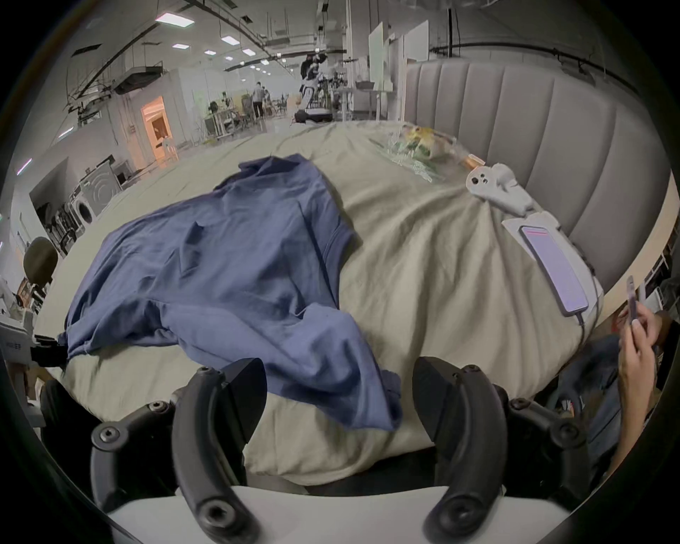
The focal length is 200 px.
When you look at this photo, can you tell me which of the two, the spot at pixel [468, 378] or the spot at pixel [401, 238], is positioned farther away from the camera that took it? The spot at pixel [401, 238]
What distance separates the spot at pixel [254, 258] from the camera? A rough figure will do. Approx. 20 centimeters
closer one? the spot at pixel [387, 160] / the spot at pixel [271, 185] The spot at pixel [271, 185]
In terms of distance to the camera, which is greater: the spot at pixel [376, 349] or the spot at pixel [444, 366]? The spot at pixel [376, 349]
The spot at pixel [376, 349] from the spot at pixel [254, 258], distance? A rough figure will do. Approx. 15 centimeters
